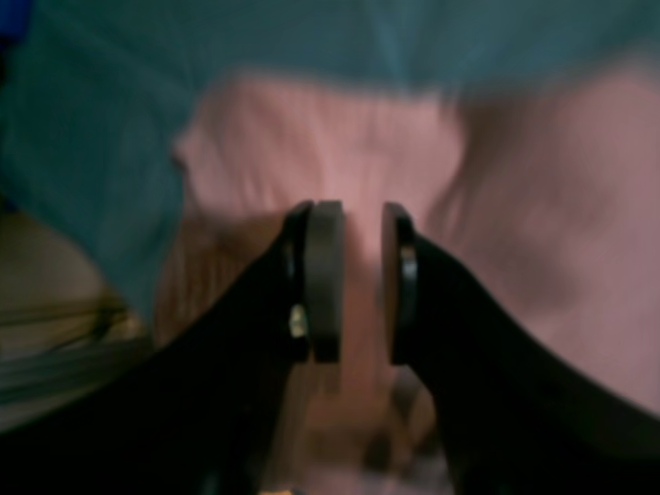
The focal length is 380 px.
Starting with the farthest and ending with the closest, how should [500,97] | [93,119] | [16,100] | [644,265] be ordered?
[16,100] → [93,119] → [500,97] → [644,265]

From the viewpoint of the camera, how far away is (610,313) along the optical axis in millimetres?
126

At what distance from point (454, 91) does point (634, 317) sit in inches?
4.72

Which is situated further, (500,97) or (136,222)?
(136,222)

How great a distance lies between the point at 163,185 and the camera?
27.8cm

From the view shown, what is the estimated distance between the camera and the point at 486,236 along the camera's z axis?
152 millimetres

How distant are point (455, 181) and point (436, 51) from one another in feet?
0.22

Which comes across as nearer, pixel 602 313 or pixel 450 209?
pixel 602 313

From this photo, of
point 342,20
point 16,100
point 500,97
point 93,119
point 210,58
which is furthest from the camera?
point 16,100

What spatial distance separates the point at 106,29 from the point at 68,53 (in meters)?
0.07

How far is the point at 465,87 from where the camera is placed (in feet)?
0.56

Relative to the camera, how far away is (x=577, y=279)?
0.428ft

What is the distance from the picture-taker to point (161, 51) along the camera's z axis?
0.985ft

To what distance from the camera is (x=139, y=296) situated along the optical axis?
0.28 meters

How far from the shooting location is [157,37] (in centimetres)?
30.5

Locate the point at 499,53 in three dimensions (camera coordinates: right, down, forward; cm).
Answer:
(7.7, -8.7, 16.4)

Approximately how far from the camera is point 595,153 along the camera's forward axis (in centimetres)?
13.8

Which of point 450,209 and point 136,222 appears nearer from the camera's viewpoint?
point 450,209

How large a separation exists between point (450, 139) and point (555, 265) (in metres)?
0.07

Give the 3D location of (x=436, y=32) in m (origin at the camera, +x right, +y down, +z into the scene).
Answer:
(0.052, -0.105, 0.181)

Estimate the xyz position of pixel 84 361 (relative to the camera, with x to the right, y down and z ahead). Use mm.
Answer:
(-213, 99, 345)

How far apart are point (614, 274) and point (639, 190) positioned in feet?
0.11

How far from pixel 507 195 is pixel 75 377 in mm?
365
